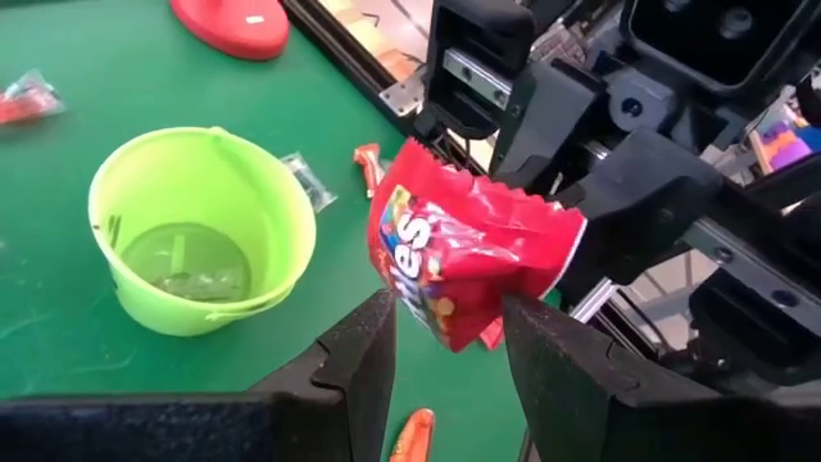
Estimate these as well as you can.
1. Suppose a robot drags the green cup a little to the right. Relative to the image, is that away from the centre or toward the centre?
toward the centre
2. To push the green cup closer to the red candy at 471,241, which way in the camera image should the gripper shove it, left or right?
right
